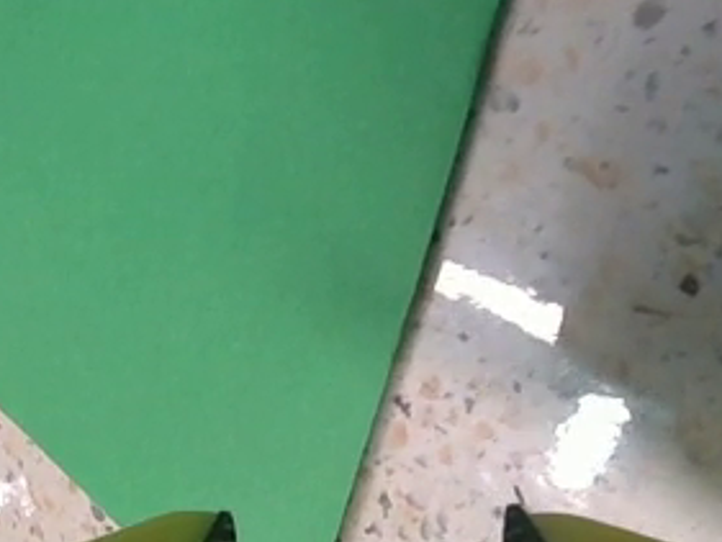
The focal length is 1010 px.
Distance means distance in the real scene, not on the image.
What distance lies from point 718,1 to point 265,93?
58 millimetres

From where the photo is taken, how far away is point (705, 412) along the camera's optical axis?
0.104 meters

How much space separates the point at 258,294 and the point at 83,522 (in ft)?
0.210

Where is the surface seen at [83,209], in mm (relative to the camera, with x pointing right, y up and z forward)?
(-43, 10, 155)

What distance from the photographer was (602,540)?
0.276ft

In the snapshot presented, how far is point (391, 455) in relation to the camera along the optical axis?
130 mm

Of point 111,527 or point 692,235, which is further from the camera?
point 111,527

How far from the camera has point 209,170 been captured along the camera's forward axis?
13.7cm

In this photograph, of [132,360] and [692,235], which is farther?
[132,360]

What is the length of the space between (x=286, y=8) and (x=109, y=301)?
0.192 feet

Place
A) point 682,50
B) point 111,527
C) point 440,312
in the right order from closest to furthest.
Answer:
point 682,50, point 440,312, point 111,527

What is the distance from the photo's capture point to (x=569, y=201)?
0.351 ft

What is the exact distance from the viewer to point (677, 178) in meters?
0.100

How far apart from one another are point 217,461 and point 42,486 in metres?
0.047

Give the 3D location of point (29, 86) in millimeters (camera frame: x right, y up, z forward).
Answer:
(-52, 29, 156)

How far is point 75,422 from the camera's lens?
0.556ft

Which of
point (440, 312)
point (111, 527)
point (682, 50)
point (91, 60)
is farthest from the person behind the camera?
point (111, 527)

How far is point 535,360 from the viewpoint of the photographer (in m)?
0.114

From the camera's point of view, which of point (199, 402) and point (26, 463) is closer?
point (199, 402)

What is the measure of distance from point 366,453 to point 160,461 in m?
0.041

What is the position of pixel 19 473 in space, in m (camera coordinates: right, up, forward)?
(-0.061, -0.036, 0.184)

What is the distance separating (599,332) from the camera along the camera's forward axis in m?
0.109

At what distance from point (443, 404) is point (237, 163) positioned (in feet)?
0.136
